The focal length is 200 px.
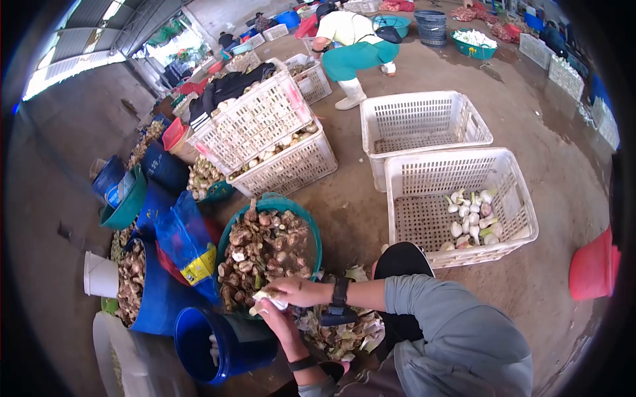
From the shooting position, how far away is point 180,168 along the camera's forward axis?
1.743m

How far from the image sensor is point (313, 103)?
149.7 centimetres

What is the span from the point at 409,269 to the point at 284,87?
755mm

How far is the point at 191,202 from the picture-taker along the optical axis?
1.055 m

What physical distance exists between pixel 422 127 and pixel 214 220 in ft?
4.756

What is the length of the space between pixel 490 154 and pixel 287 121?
85.7 centimetres

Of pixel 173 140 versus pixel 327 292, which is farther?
pixel 173 140

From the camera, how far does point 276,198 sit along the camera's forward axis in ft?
2.961

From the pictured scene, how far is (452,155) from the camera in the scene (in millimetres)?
590

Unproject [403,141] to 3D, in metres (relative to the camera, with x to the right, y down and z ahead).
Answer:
(0.505, -0.340, 1.044)

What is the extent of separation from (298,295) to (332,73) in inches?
50.29

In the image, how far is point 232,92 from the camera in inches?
27.93

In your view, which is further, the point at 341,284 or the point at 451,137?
the point at 451,137

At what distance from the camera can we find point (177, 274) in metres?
0.777

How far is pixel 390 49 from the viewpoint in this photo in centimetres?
103.2

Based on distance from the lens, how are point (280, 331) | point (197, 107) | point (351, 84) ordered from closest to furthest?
point (280, 331) → point (197, 107) → point (351, 84)

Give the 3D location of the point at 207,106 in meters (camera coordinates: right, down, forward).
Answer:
(-0.437, -0.383, 0.679)

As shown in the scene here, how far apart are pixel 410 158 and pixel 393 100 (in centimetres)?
39.6

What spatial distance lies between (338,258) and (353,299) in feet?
1.727

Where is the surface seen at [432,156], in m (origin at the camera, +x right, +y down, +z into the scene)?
(0.418, -0.157, 0.624)

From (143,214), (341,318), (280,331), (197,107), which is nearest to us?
(341,318)

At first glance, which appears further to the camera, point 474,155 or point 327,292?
point 474,155

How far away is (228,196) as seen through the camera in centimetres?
126.4
